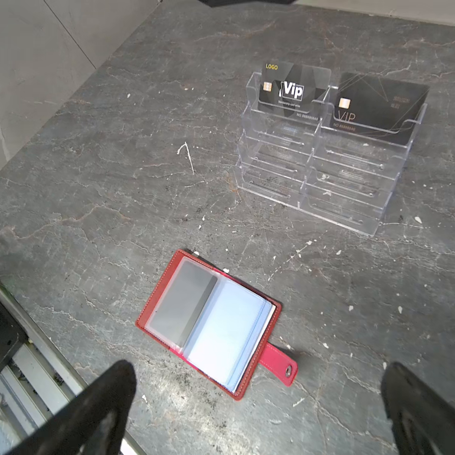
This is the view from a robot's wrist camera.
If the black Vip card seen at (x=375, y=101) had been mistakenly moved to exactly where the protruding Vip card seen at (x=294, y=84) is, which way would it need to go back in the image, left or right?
right
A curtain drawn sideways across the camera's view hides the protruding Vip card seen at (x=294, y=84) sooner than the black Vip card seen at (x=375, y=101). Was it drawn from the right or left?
left
